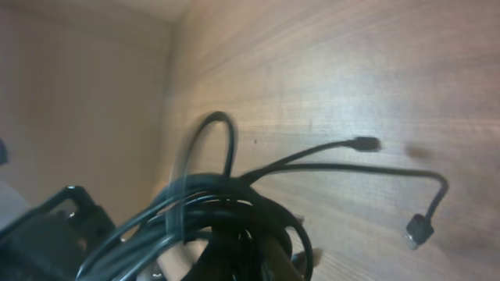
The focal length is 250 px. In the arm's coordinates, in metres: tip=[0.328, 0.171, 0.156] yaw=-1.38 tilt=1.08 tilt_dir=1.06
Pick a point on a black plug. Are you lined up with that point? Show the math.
Black plug: pixel (419, 229)
Where the gripper would land if it went straight down: (432, 209)
Error right in the picture ~ -0.011 m
Error up in the picture ~ -0.015 m
Picture right, in the arm's axes = (cos(yaw), sin(yaw)) = (cos(-1.38), sin(-1.38)) = (0.190, -0.982)
Picture up, in the arm's axes = (-sin(yaw), cos(yaw)) = (0.982, 0.190)
Move = error right * picture right + error up * picture up = -0.011 * (0.190, -0.982) + (-0.015) * (0.982, 0.190) = (-0.017, 0.008) m
Target = tip + move = (0.328, 0.171) + (-0.017, 0.008) = (0.311, 0.179) m
Distance to move = sqrt((-0.017)**2 + 0.008**2) = 0.019 m
Lined up (within 0.02 m)? 0.019 < 0.02, so yes
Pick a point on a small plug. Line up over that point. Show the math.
Small plug: pixel (363, 144)
Where the gripper would land if it went straight down: (432, 209)
Error right in the picture ~ -0.052 m
Error up in the picture ~ 0.057 m
Picture right, in the arm's axes = (cos(yaw), sin(yaw)) = (cos(-1.38), sin(-1.38)) = (0.190, -0.982)
Picture up, in the arm's axes = (-sin(yaw), cos(yaw)) = (0.982, 0.190)
Move = error right * picture right + error up * picture up = -0.052 * (0.190, -0.982) + 0.057 * (0.982, 0.190) = (0.046, 0.062) m
Target = tip + move = (0.328, 0.171) + (0.046, 0.062) = (0.374, 0.233) m
Distance to move = sqrt(0.046**2 + 0.062**2) = 0.077 m
Lined up to begin with (within 0.02 m)? 0.077 >= 0.02, so no
